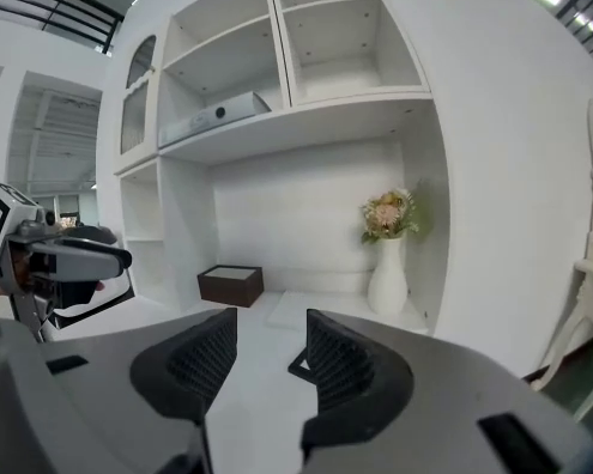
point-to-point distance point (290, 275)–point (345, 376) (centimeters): 57.5
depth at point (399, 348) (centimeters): 6.0
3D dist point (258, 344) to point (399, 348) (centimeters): 41.5
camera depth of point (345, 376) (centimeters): 6.9
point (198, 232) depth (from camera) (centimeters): 59.1
